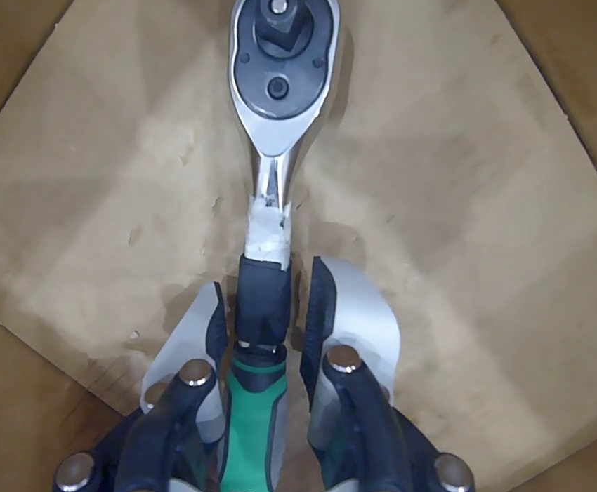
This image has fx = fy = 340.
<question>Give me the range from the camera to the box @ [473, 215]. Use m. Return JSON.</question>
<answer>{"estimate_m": 0.127}</answer>
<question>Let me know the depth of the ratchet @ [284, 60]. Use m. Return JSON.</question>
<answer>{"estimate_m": 0.088}</answer>
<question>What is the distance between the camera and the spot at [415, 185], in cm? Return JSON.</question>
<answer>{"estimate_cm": 12.4}</answer>
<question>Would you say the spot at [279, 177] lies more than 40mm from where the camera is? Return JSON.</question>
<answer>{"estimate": true}</answer>
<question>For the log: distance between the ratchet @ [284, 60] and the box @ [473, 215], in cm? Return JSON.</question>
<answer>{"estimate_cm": 8.6}</answer>
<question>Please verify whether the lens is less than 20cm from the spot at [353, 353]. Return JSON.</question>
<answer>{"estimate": true}</answer>
